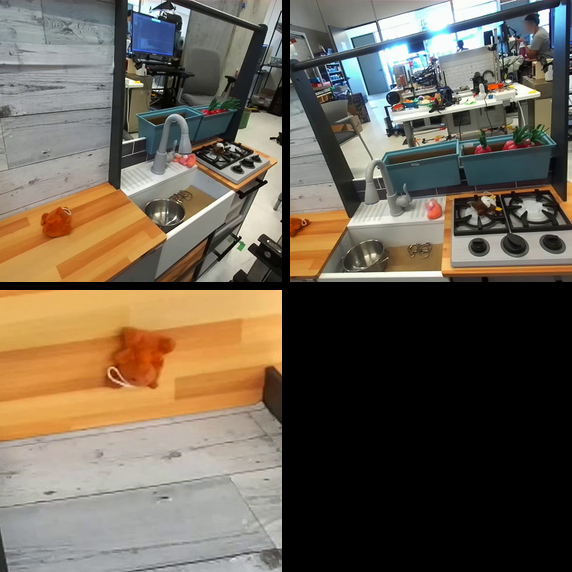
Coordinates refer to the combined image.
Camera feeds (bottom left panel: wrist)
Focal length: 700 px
What distance is the orange stuffed animal at (144, 356) from the camera at, in inches? No need to be exact. -> 29 in
Find the distance between the spot at (225, 432) and the camera. Measure in inches. No need to be exact. -> 31 in
What's the as-the-crow-flies distance from the spot at (112, 402) to the spot at (139, 317), in inches? No need to be exact. -> 4 in
So how far away from us is the spot at (164, 548) in this picture, in inches? No need to be exact. -> 25 in
Let me check the distance from the spot at (248, 402) to the orange stuffed animal at (144, 356). Measure in inches. No need to be exact. -> 6 in
So how far away from us is the spot at (112, 402) in this picture, in inches? No need to be exact. -> 31 in
